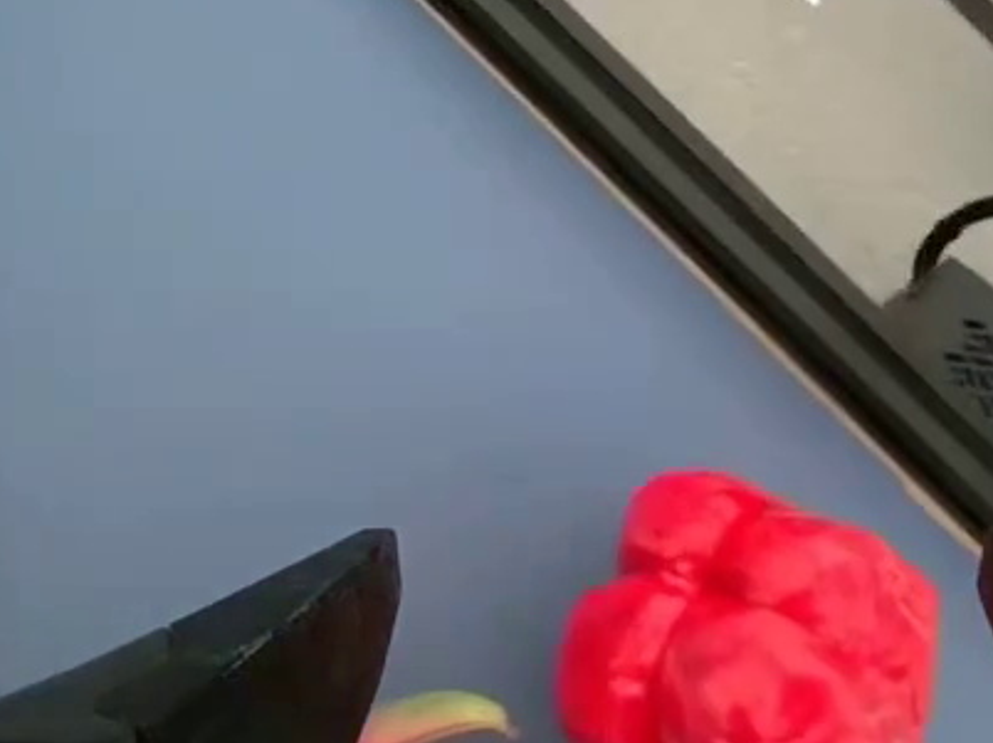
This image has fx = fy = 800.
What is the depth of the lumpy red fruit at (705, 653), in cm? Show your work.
Actual size ~ 6.4 cm
Endpoints: (578, 601), (923, 742)
Apparent size = sqrt((923 - 578)**2 + (742 - 601)**2) = 373 px
Distance = focal length * actual size / apparent size = 800 * 6.4 / 373 = 13.7 cm
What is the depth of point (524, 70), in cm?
21.7
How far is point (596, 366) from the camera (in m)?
0.208
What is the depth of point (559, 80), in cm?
21.2
